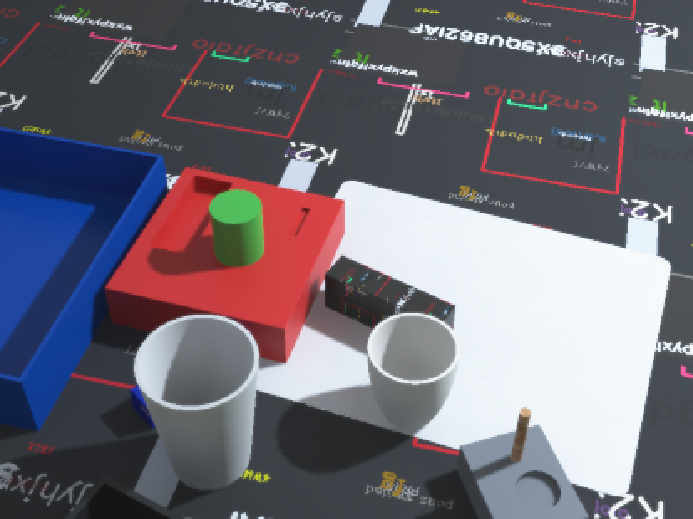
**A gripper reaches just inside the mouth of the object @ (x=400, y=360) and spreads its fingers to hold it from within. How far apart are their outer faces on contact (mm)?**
61 millimeters

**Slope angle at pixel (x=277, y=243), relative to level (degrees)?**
0 degrees

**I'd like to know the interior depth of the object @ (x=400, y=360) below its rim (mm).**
65 millimeters

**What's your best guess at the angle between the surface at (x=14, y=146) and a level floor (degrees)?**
90 degrees

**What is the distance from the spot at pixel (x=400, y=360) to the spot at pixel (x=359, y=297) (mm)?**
68 millimeters

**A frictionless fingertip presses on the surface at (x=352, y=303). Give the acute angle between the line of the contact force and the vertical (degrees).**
90 degrees

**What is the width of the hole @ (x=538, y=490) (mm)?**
31 millimeters

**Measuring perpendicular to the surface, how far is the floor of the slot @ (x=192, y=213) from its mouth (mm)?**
15 millimeters

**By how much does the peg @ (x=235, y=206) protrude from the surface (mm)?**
47 millimeters

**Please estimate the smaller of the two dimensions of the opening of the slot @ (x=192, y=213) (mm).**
36 millimeters

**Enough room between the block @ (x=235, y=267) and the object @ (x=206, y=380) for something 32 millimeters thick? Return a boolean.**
true

